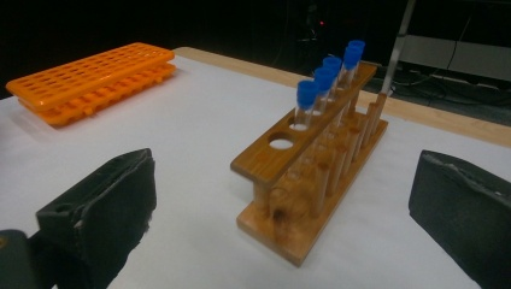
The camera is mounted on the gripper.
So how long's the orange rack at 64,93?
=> About 242 mm.
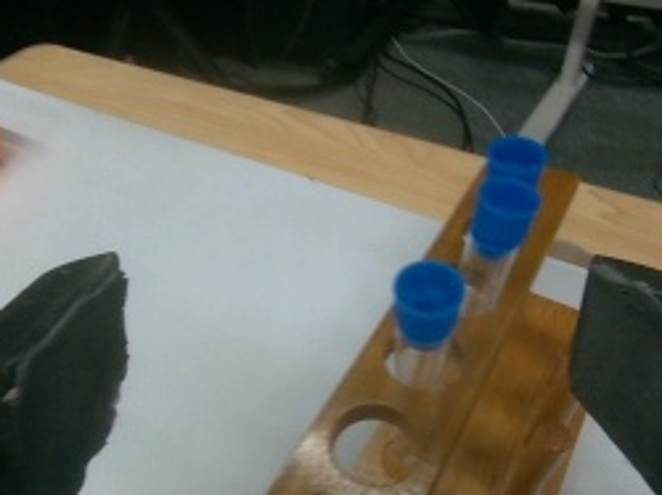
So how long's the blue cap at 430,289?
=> About 21 mm.
